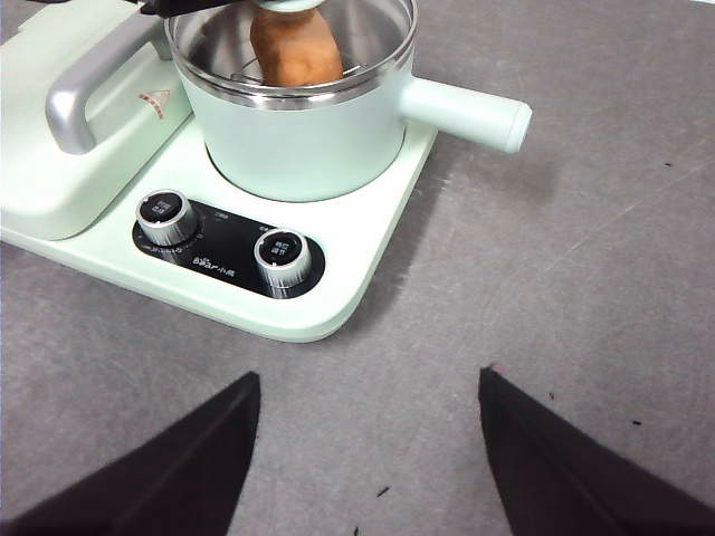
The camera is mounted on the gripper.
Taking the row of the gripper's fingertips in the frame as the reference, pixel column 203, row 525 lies below it.
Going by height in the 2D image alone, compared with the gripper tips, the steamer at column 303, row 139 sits higher.
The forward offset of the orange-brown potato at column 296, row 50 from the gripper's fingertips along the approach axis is 241 millimetres.
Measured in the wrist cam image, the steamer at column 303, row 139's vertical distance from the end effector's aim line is 33 millimetres up.
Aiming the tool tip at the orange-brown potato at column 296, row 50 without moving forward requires 44 millimetres left and 84 millimetres up.
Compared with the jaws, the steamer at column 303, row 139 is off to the left.
